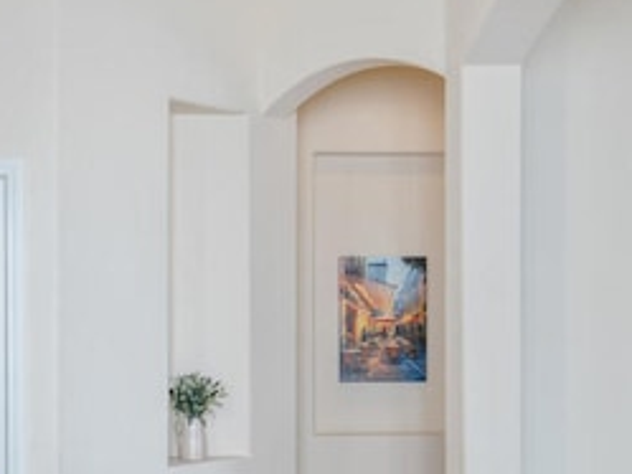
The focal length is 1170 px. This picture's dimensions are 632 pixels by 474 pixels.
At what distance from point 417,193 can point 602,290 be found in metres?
1.51

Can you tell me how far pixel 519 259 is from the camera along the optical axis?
4128mm

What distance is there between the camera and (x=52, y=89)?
419 centimetres

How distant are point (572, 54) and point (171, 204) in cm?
175

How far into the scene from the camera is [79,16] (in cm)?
429

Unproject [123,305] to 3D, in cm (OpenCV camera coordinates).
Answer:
(-73, 26, 439)

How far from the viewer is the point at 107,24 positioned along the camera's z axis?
439 centimetres

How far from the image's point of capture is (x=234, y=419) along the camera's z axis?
4.97 metres

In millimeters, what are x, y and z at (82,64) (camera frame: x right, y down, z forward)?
(-858, -632, 4287)

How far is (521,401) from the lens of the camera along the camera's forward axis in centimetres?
438

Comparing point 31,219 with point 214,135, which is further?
point 214,135

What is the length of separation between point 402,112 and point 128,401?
2.46m

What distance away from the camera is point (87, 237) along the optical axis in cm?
427

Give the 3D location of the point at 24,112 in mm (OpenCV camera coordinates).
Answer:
(-1048, -446, 4170)

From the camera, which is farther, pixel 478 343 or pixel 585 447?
pixel 585 447

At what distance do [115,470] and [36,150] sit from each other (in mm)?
1219

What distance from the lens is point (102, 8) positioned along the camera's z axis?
14.4 ft

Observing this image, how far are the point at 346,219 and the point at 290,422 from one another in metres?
1.35

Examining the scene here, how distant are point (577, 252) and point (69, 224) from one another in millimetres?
2056

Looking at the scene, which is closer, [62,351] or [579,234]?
[62,351]

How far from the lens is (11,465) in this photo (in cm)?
408
